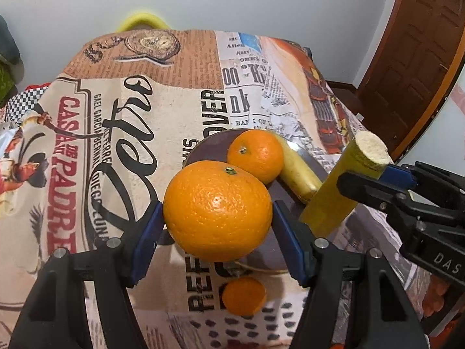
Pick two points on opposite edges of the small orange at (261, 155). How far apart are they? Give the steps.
Real span ≈ 6.0 cm
Endpoints: (234, 139), (282, 167)
Span in pixels = √((282 - 234)² + (167 - 139)²) = 56 px
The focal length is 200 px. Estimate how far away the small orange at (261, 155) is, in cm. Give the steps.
Depth = focal length × real span / span in pixels = 200 × 6.0 / 56 = 21.4 cm
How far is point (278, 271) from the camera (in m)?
0.146
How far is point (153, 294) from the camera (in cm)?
13.7
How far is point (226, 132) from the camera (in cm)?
26.3
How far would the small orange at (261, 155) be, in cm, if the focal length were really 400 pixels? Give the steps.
Depth = focal length × real span / span in pixels = 400 × 6.0 / 56 = 42.9 cm
